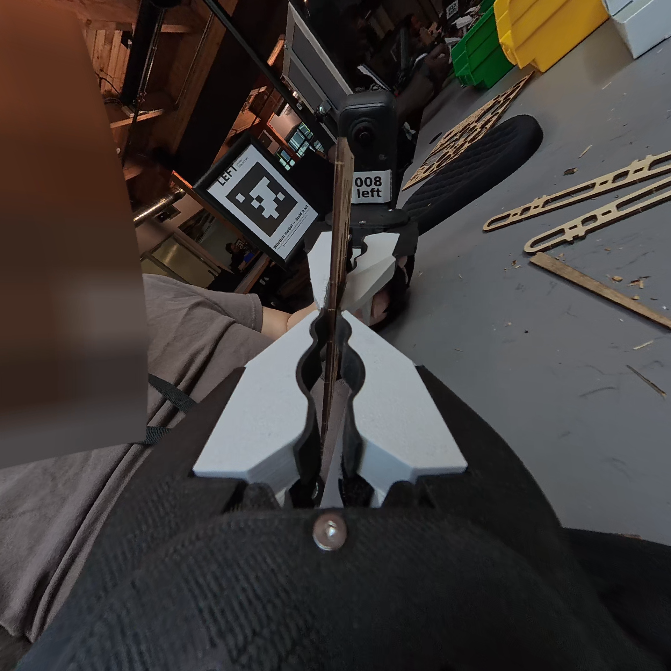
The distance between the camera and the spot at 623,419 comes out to 11.1 centimetres.
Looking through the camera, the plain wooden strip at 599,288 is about 14.6 centimetres away.
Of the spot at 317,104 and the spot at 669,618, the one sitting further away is the spot at 317,104.
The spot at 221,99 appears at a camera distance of 455.6 centimetres.
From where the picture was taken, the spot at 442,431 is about 7.3 centimetres away.
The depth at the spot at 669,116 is 18.7 centimetres.
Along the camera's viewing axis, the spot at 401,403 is 8.1 centimetres out.
